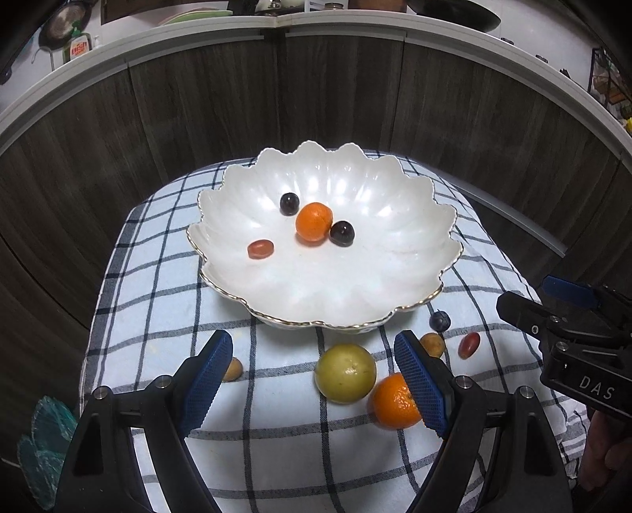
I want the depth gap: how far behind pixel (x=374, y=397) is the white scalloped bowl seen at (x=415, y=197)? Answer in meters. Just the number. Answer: 0.123
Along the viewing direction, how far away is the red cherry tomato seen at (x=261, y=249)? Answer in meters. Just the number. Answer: 0.260
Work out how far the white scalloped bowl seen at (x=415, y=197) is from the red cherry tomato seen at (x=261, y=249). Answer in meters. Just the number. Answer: 0.203
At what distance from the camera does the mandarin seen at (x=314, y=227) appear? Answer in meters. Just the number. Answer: 0.257
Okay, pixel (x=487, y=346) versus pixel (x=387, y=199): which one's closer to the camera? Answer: pixel (x=487, y=346)
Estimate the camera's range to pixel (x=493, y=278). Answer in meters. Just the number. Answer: 0.249
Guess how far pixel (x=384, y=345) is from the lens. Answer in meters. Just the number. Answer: 0.211
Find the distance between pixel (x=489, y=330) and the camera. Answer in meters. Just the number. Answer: 0.208
